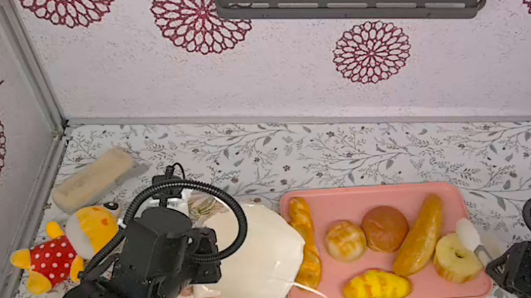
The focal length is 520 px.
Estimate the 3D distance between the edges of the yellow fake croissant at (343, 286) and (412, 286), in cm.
12.3
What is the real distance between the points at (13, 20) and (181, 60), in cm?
33.8
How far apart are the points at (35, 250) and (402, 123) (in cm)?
83.5
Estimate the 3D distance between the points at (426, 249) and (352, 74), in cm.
44.6
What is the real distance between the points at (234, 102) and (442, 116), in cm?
50.8
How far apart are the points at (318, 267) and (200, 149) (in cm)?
40.8
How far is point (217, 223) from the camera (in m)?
0.852
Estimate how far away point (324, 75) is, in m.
1.202
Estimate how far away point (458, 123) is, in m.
1.248
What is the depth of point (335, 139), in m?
1.211
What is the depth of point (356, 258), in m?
0.989
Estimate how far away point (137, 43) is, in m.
1.117
